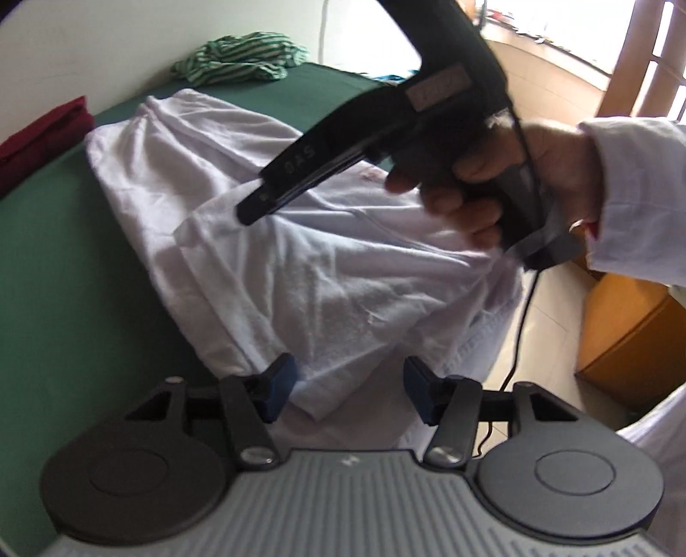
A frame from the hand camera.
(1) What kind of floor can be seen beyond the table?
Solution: A pale tiled floor
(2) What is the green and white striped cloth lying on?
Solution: The dark green surface
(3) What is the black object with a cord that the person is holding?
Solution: It is a black handheld device shaped like a gun, with a cable coming from its grip.
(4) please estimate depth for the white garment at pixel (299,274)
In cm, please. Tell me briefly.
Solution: I'd say 19.5 cm.
